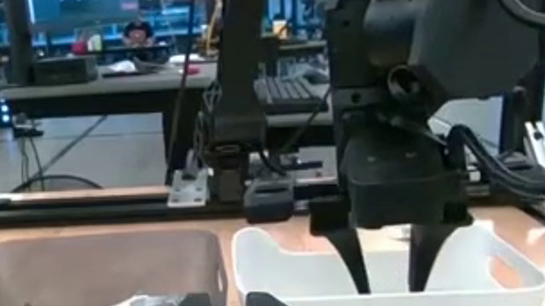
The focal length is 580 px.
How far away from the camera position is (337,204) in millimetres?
384

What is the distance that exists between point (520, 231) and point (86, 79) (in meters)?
0.84

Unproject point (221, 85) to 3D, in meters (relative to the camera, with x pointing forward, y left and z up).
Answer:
(0.697, 0.062, 0.079)

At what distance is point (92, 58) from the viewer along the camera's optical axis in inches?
47.09

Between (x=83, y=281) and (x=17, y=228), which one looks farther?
(x=17, y=228)

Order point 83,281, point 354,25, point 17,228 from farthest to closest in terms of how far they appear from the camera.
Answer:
point 17,228
point 83,281
point 354,25

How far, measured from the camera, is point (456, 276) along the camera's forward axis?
49.3cm

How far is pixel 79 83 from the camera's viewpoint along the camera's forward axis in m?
1.16

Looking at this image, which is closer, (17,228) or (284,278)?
(284,278)

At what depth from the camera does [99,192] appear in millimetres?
853

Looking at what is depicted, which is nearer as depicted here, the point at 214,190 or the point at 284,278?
the point at 284,278

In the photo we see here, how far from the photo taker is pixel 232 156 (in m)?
0.77

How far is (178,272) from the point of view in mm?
473

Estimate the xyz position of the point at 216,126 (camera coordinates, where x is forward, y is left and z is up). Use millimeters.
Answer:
(721, 71, 32)

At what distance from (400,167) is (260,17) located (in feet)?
1.18

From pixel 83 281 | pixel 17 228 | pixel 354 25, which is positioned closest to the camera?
pixel 354 25

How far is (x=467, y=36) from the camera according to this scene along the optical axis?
29.7 cm

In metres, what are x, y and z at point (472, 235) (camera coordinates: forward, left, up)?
(0.493, -0.157, -0.067)

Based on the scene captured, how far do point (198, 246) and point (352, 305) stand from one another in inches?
6.13

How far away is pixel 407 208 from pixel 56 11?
40.33 inches

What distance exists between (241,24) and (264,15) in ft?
0.12

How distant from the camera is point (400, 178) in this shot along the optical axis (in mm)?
347

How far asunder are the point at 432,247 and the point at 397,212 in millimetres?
56
